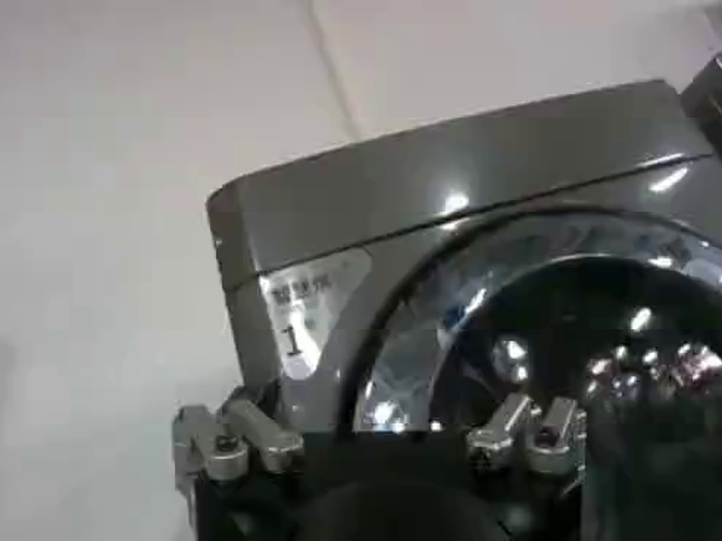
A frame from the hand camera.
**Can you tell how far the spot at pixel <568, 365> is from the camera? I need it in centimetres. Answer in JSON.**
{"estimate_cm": 53.8}

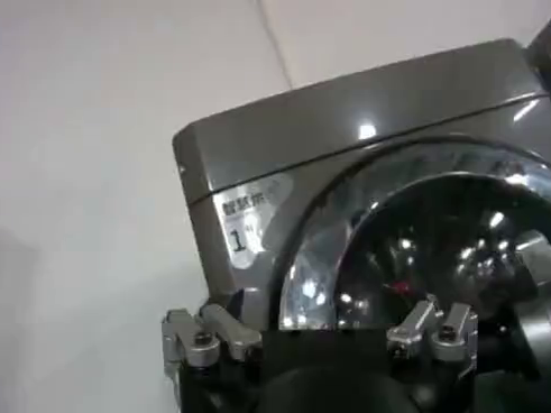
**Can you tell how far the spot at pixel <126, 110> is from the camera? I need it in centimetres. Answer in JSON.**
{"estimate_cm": 144.4}

